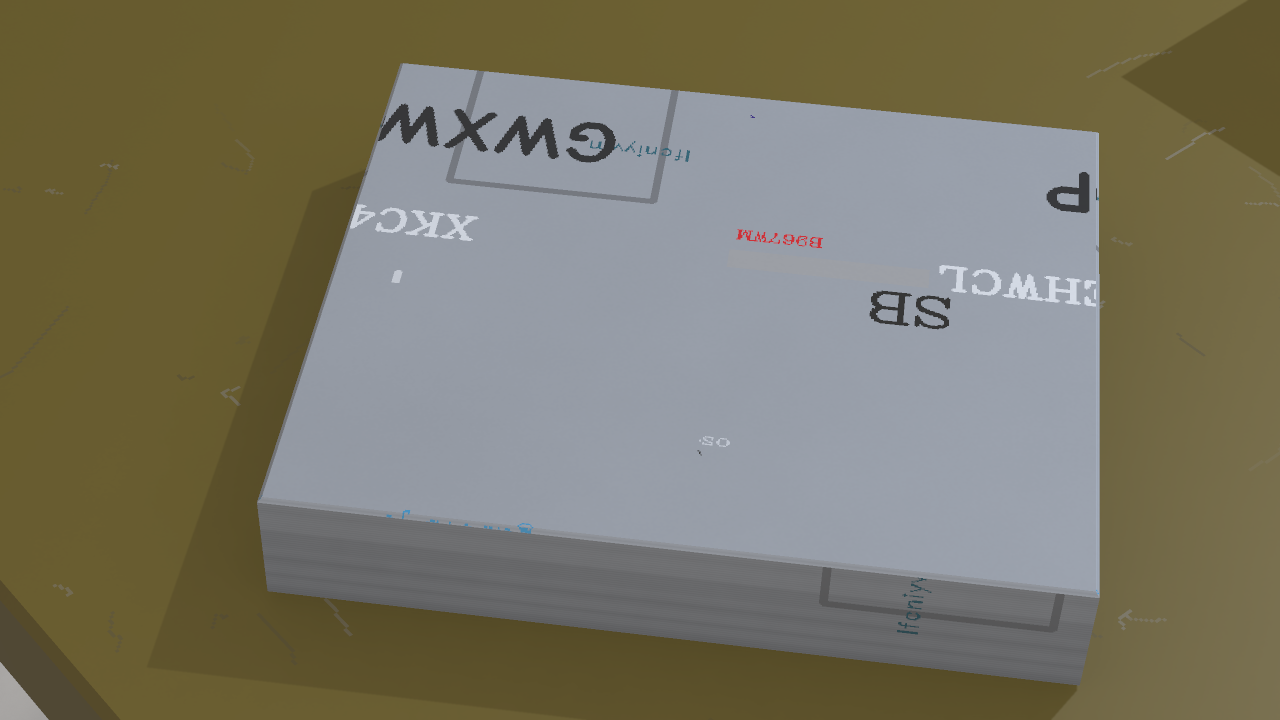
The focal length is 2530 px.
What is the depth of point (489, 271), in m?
0.515
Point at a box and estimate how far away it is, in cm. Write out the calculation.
Position in the image: (708, 376)
Endpoints: (317, 319), (1098, 410)
Size in pixels = √((1098 - 317)² + (410 - 319)²) = 786 px
Real size ≈ 15.5 cm
Distance from the camera = focal length · real size / size in pixels = 2530 · 15.5 / 786 = 49.9 cm
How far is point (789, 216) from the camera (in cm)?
53.0
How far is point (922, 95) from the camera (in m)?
0.604
